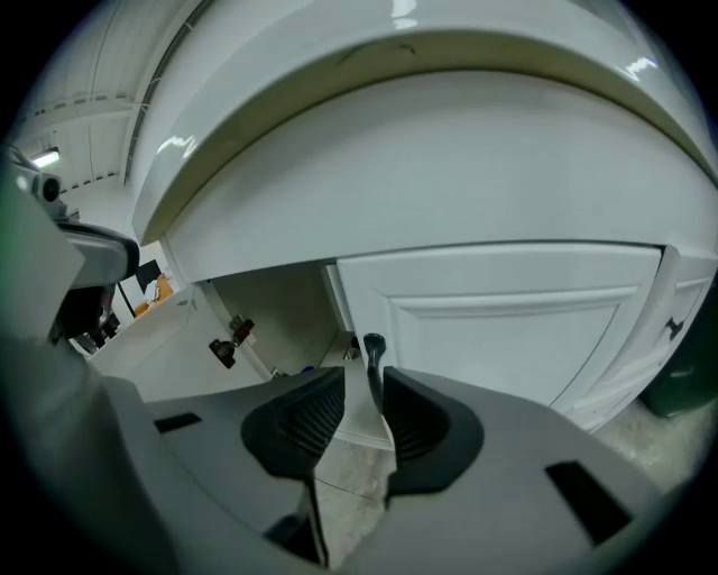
The camera sees the surface at column 359, row 149 at a depth of 6.9 centimetres.
Between the hinge located at column 241, row 334 and the surface at column 221, row 373, the nearer to the camera turns out to be the surface at column 221, row 373.
Measured from the camera, the surface at column 229, row 330 is 28.4 centimetres away.
